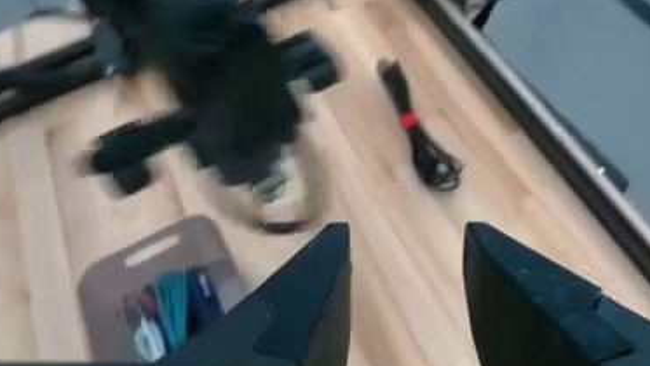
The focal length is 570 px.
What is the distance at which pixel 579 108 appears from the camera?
5.541 ft

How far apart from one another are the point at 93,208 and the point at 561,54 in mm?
1599

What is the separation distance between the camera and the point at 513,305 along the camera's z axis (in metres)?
0.081

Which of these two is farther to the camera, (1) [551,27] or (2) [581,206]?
(1) [551,27]

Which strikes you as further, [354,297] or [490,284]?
[354,297]

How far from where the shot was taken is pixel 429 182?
24.67 inches

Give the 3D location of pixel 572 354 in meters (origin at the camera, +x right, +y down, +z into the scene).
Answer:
(0.028, 0.020, 0.065)

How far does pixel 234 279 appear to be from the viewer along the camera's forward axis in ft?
2.004

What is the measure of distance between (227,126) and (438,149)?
359mm

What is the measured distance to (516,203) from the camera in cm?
60.6

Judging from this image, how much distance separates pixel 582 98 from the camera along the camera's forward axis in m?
1.705

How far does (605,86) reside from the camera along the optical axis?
171.6 cm

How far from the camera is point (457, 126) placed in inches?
26.27

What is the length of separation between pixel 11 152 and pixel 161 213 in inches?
9.51

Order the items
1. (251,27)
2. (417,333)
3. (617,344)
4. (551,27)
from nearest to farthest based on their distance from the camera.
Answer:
(617,344)
(251,27)
(417,333)
(551,27)

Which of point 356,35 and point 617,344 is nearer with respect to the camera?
point 617,344

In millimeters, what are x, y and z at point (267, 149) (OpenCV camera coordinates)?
(-36, -22, 362)

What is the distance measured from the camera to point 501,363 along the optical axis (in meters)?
0.088

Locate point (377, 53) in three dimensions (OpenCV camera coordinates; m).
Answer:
(0.070, -0.173, 0.745)

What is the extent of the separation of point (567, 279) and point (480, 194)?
1.830 feet

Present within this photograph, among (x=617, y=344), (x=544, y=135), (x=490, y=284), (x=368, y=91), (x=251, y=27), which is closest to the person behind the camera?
(x=617, y=344)

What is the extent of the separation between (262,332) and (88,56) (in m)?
0.833
